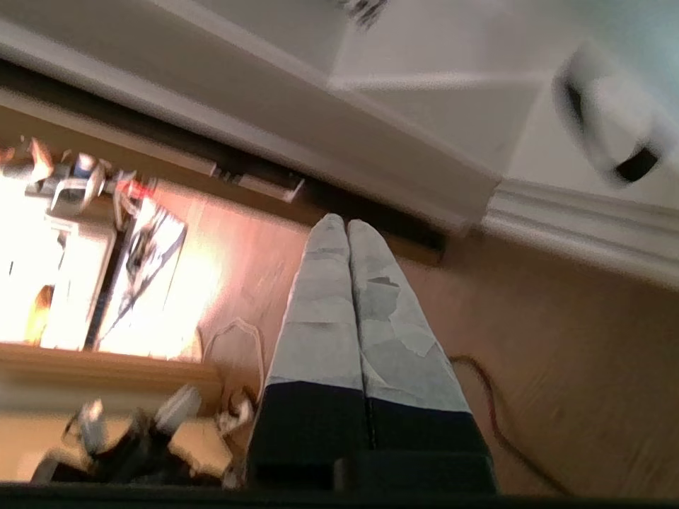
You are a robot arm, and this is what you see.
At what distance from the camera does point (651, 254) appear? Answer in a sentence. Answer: Measured from the camera, point (651, 254) is 0.730 m away.
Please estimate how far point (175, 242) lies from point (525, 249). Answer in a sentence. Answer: The direct distance between point (175, 242) and point (525, 249) works out to 2.186 m.
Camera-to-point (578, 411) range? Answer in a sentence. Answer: Relative to the camera, point (578, 411) sits at a depth of 0.824 m.
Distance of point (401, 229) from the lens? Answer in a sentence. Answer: The distance from the camera to point (401, 229) is 1.074 m.
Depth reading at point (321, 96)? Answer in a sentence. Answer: In camera coordinates, point (321, 96) has a depth of 0.693 m.
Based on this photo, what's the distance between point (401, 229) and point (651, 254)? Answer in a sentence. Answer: Taking depth into account, point (401, 229) and point (651, 254) are 0.483 m apart.
